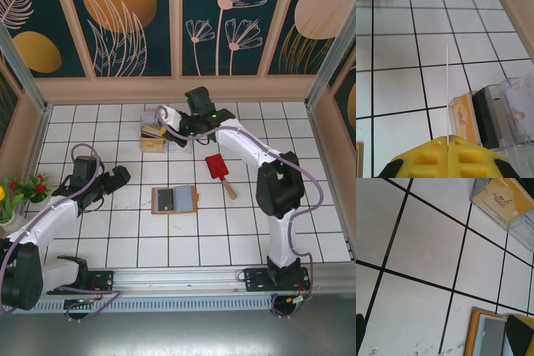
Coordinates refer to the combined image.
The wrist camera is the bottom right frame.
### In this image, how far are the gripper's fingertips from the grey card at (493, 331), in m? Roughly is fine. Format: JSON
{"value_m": 0.18}

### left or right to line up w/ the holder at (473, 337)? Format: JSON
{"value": "right"}

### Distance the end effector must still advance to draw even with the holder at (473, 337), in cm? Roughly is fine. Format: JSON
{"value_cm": 8}

